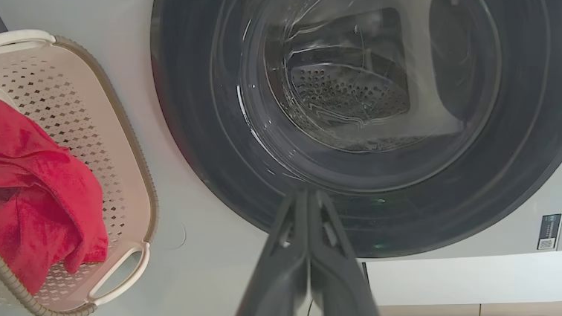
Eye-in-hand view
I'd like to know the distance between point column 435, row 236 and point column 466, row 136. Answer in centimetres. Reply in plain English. The actual distance between point column 435, row 236 and point column 466, row 136 is close to 12.3 cm.
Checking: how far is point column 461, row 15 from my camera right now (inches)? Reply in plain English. Measured from the camera, point column 461, row 15 is 14.5 in away.
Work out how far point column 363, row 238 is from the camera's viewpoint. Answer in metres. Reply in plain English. The distance from the camera to point column 363, row 238 is 0.448 m.
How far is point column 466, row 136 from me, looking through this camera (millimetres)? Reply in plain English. From where the picture was taken, point column 466, row 136 is about 421 mm away.
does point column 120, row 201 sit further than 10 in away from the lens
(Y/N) Y
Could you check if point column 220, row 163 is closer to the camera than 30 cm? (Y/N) N
